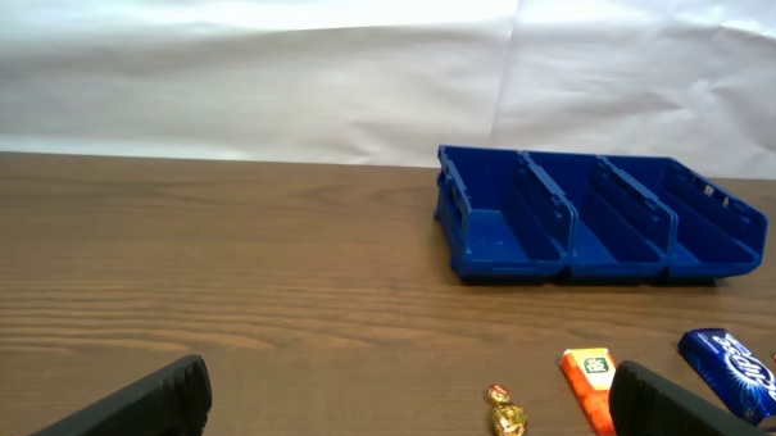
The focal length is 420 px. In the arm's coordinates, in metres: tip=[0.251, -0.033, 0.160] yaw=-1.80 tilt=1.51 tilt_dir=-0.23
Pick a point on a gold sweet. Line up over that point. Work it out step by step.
Gold sweet: pixel (506, 417)
Where the gripper would land: below the image
Gap right in the image: about 0.074 m
Gap up in the image: about 0.106 m
Image right, in the arm's axes = (cos(yaw), sin(yaw)) = (cos(-1.80), sin(-1.80)) = (-0.227, -0.974)
Image up, in the arm's axes = (-sin(yaw), cos(yaw)) = (0.974, -0.227)
Move = gap right * image right + gap up * image up = 0.074 * (-0.227, -0.974) + 0.106 * (0.974, -0.227) = (0.086, -0.096) m
Goal = tip + move = (0.251, -0.033) + (0.086, -0.096) = (0.337, -0.129) m
Distance to move = sqrt(0.086^2 + (-0.096)^2) = 0.129 m
Lined up before moving (within 0.02 m)? 0.129 >= 0.02, so no
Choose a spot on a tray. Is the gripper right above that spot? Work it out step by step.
Tray: pixel (506, 244)
Where the gripper would land: below the image
Gap right in the image: about 0.108 m
Gap up in the image: about 0.329 m
Image right, in the arm's axes = (cos(yaw), sin(yaw)) = (cos(-1.80), sin(-1.80)) = (-0.227, -0.974)
Image up, in the arm's axes = (-sin(yaw), cos(yaw)) = (0.974, -0.227)
Move = gap right * image right + gap up * image up = 0.108 * (-0.227, -0.974) + 0.329 * (0.974, -0.227) = (0.296, -0.180) m
Goal = tip + move = (0.251, -0.033) + (0.296, -0.180) = (0.547, -0.213) m
Distance to move = sqrt(0.296^2 + (-0.180)^2) = 0.346 m
Lined up (within 0.02 m)? 0.346 >= 0.02, so no
